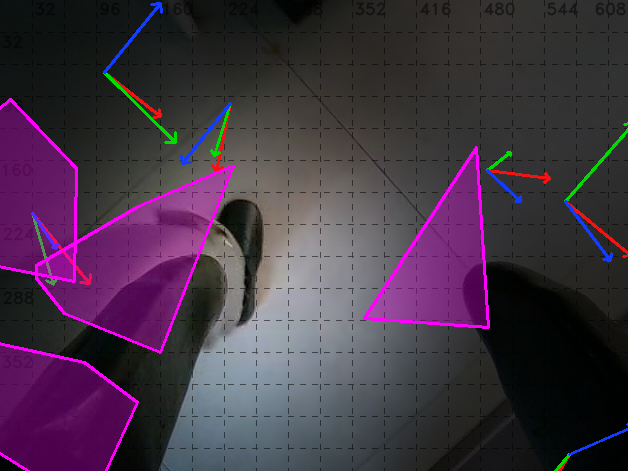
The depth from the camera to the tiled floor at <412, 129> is 61.6 cm.
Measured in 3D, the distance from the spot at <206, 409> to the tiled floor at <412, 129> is 55.7 cm.
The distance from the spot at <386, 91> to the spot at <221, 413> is 57.6 cm.
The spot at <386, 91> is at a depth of 60.9 cm.
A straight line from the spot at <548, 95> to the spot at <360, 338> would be 48.5 cm long.
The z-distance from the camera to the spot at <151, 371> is 6.7 cm.
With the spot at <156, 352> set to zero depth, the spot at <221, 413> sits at 57.5 cm.
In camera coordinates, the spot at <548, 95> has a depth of 62.0 cm.
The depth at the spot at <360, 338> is 63.9 cm.
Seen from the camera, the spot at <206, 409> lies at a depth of 64.2 cm.
